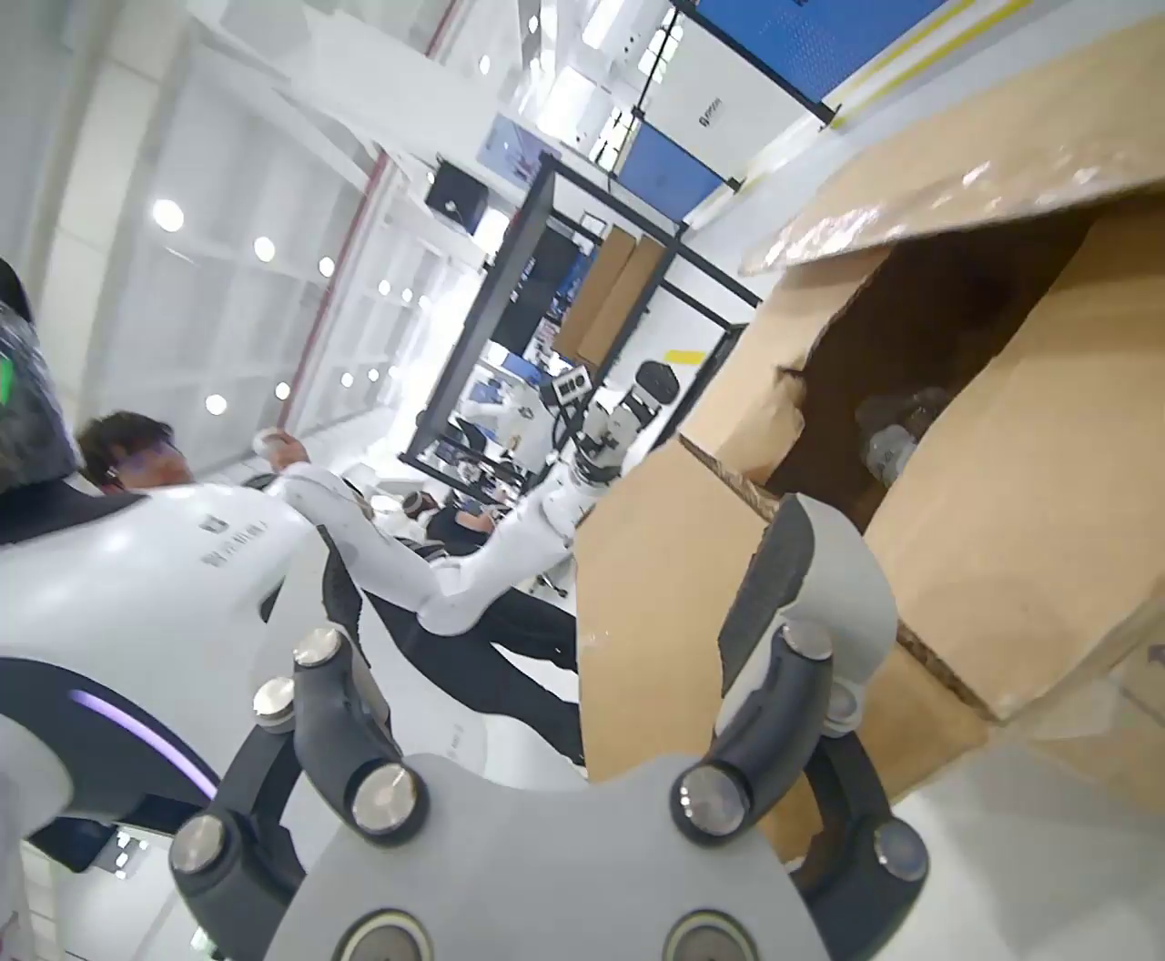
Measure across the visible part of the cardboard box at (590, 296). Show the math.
Physical span: about 30.4 cm
Edges: (560, 353), (626, 231)
Span in pixels = sqrt((626 - 560)^2 + (353 - 231)^2) = 139 px
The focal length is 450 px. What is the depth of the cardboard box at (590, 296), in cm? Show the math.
Depth = focal length * physical span / span in pixels = 450 * 30.4 / 139 = 98.4 cm
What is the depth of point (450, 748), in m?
0.408
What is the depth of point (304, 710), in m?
0.068
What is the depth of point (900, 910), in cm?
5.6
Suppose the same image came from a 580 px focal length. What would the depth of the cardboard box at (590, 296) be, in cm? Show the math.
Depth = focal length * physical span / span in pixels = 580 * 30.4 / 139 = 126.8 cm
